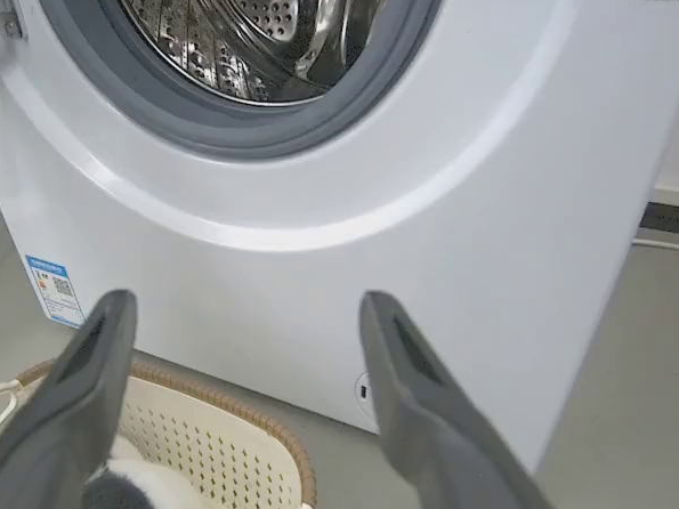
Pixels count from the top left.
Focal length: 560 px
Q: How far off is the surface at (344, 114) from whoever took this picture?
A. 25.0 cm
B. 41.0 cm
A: B
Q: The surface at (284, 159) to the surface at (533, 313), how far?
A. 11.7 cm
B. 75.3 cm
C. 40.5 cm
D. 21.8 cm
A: D
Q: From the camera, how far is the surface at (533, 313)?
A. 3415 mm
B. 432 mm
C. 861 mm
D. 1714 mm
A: B
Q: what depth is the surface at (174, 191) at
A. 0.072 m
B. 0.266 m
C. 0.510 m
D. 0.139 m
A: C
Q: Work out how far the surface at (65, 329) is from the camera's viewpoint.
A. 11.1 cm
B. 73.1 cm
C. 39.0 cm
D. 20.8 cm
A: B
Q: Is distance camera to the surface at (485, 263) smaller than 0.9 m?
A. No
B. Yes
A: B
